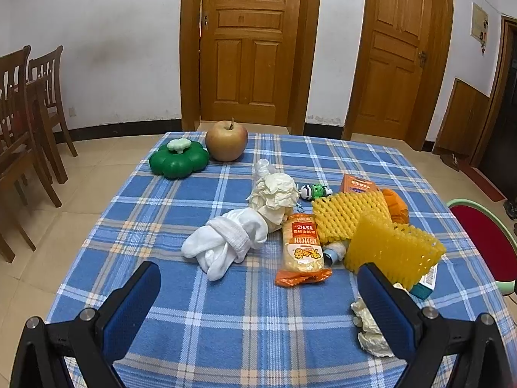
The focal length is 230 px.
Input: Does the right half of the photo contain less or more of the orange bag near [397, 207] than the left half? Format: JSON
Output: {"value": "more"}
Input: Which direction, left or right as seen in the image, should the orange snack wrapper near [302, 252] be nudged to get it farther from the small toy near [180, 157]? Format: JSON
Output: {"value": "right"}
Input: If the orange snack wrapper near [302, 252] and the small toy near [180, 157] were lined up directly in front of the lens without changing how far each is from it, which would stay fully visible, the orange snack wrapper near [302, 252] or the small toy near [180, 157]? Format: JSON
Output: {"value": "the orange snack wrapper"}
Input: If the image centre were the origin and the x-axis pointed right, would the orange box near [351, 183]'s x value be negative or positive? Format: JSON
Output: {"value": "positive"}
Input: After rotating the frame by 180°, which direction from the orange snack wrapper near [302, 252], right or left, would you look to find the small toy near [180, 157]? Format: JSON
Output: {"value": "right"}
